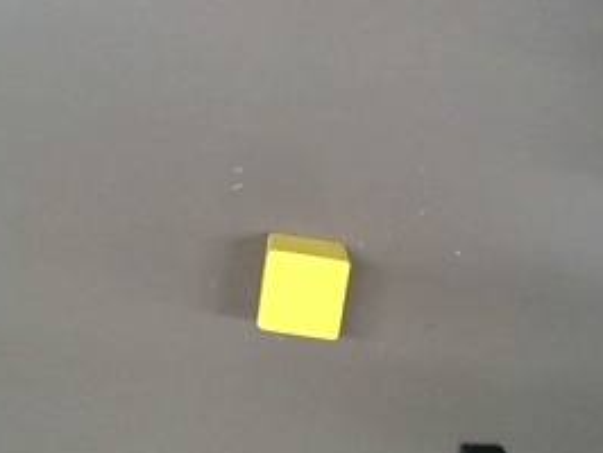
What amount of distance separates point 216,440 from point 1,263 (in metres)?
0.184

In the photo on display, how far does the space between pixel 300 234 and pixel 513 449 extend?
20.4cm

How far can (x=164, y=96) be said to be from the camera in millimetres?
546

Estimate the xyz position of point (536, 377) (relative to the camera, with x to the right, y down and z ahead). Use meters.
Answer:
(0.153, 0.098, 0.592)

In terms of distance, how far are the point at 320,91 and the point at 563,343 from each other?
0.229m

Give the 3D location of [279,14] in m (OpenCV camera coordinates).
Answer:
(-0.013, -0.132, 0.536)

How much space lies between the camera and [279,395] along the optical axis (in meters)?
0.591

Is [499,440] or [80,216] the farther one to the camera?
[499,440]

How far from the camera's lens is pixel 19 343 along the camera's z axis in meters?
0.579

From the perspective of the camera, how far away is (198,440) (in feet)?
1.956

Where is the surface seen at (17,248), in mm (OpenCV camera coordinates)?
(-184, 14, 564)

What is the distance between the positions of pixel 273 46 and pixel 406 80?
0.283 feet

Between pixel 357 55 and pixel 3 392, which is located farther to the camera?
pixel 3 392

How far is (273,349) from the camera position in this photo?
584mm

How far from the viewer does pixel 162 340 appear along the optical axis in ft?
1.904

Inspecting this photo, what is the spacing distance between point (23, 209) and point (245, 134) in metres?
0.151

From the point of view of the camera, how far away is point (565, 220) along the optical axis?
570 mm

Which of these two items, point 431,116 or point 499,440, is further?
point 499,440

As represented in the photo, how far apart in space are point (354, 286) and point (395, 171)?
8.0 centimetres

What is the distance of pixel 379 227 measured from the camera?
56.8 cm

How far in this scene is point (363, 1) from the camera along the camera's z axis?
1.758 feet
